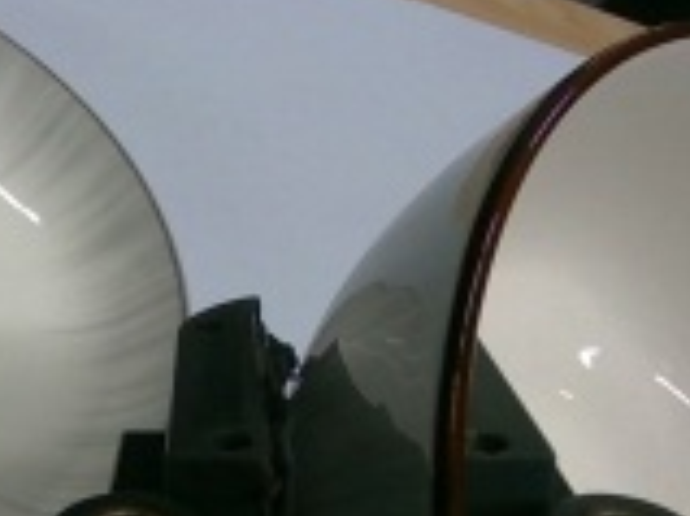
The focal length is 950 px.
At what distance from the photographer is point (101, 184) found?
0.229 meters

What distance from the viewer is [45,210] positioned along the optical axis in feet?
0.754

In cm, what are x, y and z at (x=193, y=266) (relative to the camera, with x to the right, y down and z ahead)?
(-4.3, 0.3, 26.5)

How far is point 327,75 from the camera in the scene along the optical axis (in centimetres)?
37.0

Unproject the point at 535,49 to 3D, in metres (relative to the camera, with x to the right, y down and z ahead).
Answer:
(0.092, -0.102, 0.493)

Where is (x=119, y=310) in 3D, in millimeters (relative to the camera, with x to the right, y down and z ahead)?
(-52, 12, 211)

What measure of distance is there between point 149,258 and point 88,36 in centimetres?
12.1

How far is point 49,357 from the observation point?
20.6 cm

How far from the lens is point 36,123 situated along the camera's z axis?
0.768 ft

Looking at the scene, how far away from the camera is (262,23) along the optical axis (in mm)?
369

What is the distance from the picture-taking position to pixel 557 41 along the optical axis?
1.854ft

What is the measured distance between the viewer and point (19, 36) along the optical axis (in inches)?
11.37

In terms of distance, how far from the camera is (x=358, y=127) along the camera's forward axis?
35.9cm
